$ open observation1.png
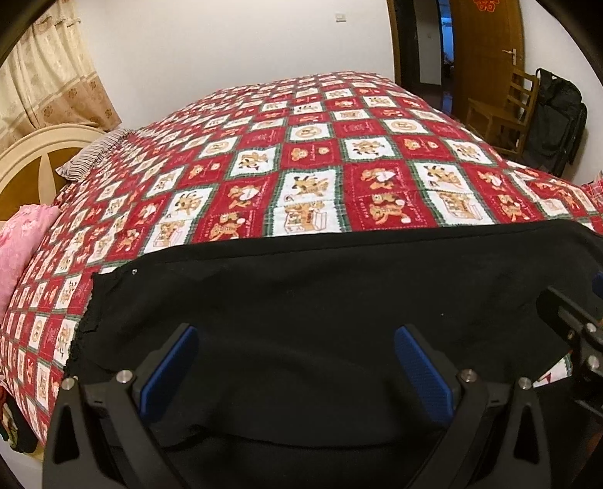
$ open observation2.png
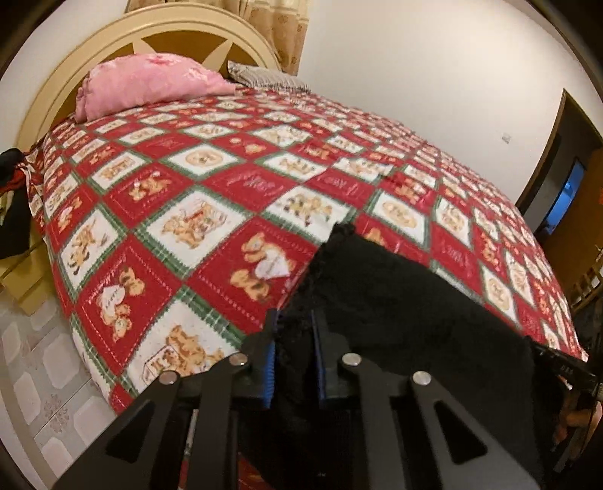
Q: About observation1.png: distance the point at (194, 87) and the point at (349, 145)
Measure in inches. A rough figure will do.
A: roughly 78 inches
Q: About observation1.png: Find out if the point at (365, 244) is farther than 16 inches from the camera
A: No.
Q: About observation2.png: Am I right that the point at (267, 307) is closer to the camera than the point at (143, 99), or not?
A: Yes.
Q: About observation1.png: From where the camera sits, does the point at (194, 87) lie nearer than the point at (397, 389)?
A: No.
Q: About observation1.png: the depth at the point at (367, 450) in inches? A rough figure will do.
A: 4 inches or so.
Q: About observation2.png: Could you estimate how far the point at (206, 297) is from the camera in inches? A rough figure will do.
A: Somewhere near 6 inches.
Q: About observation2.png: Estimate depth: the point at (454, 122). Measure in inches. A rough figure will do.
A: 58 inches from the camera.
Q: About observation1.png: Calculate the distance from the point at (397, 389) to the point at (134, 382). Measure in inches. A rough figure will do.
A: Around 6 inches.
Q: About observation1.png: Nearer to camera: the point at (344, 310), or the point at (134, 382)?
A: The point at (134, 382) sits closer.
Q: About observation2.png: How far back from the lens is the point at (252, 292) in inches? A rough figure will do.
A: I'd say 6 inches.
